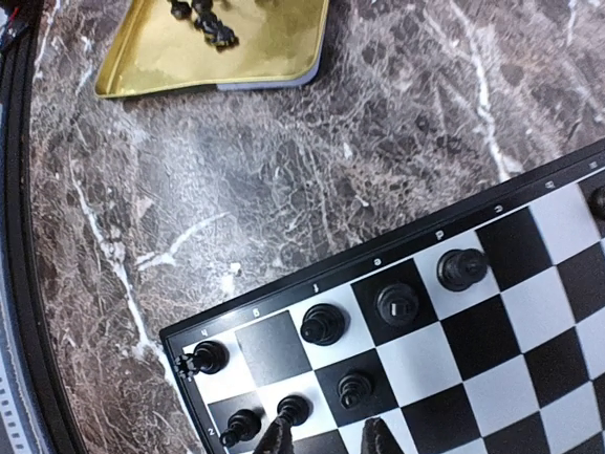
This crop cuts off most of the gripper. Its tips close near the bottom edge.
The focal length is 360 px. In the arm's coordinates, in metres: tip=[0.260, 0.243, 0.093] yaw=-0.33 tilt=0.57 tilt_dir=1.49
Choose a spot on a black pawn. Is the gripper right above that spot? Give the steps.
Black pawn: pixel (322, 327)
Where the gripper would land: (347, 388)
Gap right in the picture ≈ -0.010 m
Gap up in the picture ≈ 0.027 m
Picture right, in the arm's axes = (cos(yaw), sin(yaw)) = (cos(-0.33), sin(-0.33)) = (0.946, -0.324)
Picture up, in the arm's axes = (-sin(yaw), cos(yaw)) = (0.324, 0.946)
Move = gap right × picture right + gap up × picture up = -0.010 × (0.946, -0.324) + 0.027 × (0.324, 0.946) = (-0.001, 0.029) m
New position = tip + move = (0.260, 0.243) + (-0.001, 0.029) = (0.259, 0.272) m
Distance to move = √((-0.001)² + 0.029²) = 0.029 m
Lined up (within 0.02 m)? 0.029 ≥ 0.02, so no
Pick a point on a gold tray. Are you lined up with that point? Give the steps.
Gold tray: pixel (159, 52)
Where the gripper would land: (347, 388)
Gap right in the picture ≈ -0.138 m
Gap up in the picture ≈ 0.215 m
Picture right, in the arm's axes = (cos(yaw), sin(yaw)) = (cos(-0.33), sin(-0.33)) = (0.946, -0.324)
Picture up, in the arm's axes = (-sin(yaw), cos(yaw)) = (0.324, 0.946)
Move = gap right × picture right + gap up × picture up = -0.138 × (0.946, -0.324) + 0.215 × (0.324, 0.946) = (-0.061, 0.248) m
New position = tip + move = (0.260, 0.243) + (-0.061, 0.248) = (0.199, 0.491) m
Distance to move = √((-0.061)² + 0.248²) = 0.255 m
Lined up (within 0.02 m)? 0.255 ≥ 0.02, so no
